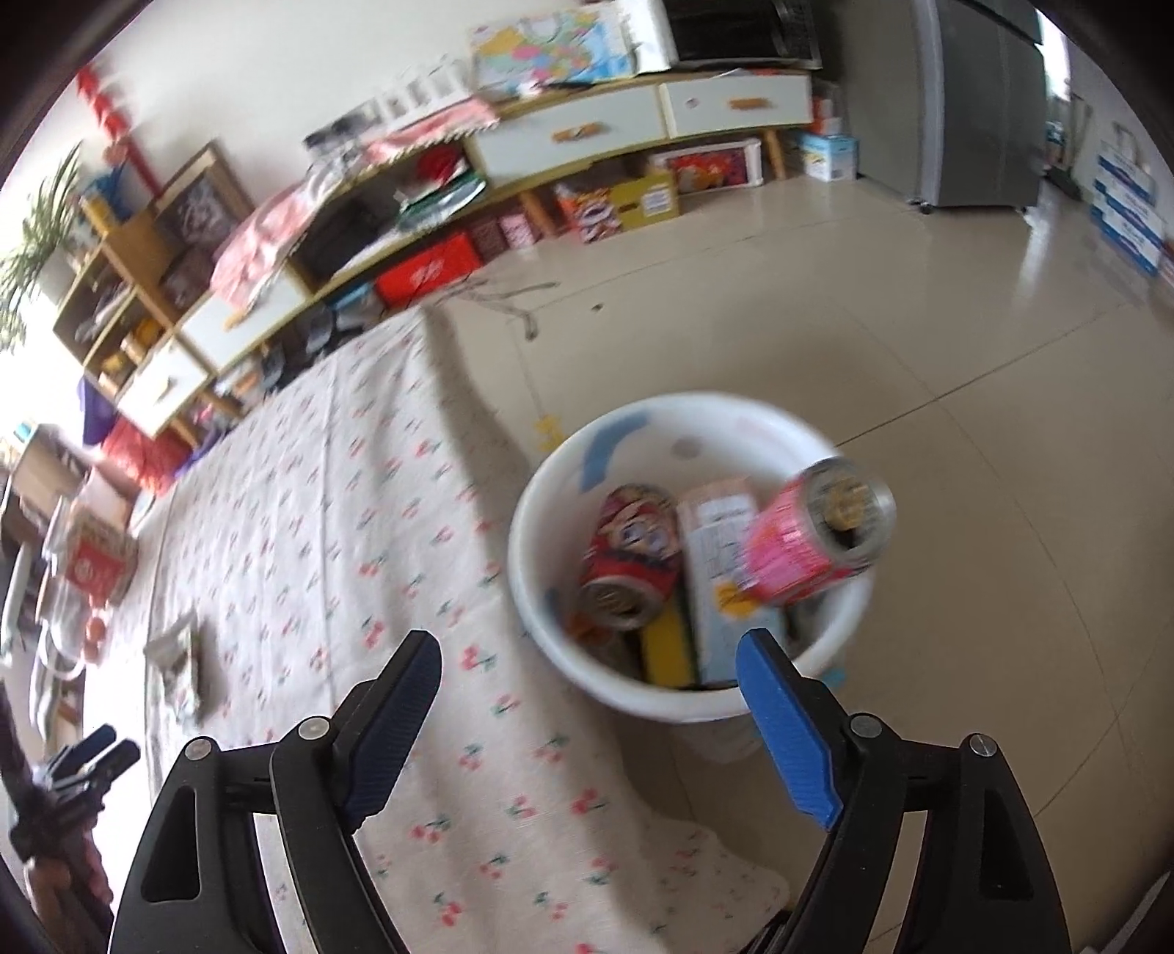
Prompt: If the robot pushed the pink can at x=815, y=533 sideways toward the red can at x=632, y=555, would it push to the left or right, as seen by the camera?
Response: left

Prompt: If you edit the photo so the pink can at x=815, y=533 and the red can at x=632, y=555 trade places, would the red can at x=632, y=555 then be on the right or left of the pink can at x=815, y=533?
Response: right

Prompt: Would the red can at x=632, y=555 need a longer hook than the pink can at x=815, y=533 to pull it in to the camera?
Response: yes

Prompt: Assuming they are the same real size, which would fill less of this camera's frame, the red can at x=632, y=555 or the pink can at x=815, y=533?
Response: the red can

